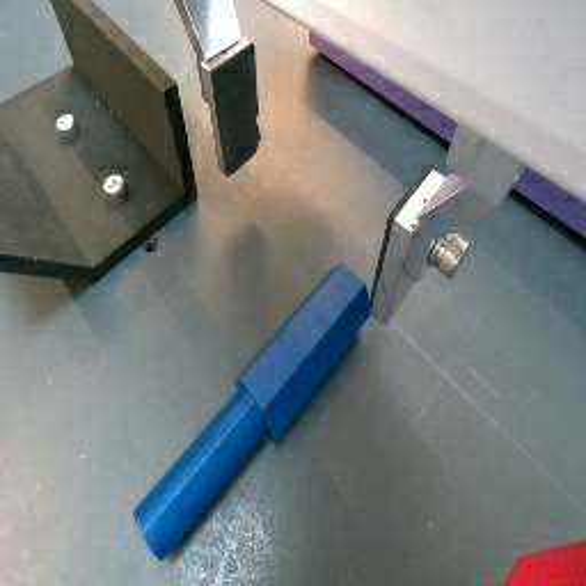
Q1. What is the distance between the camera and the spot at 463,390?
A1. roughly 142 mm

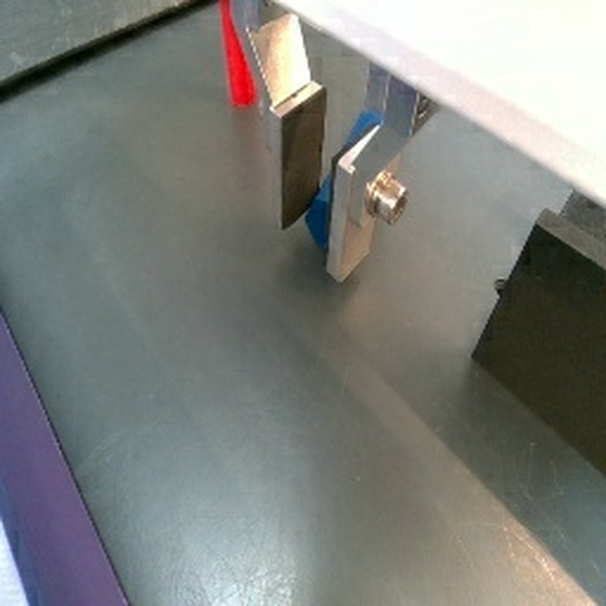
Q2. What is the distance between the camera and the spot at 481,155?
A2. roughly 192 mm

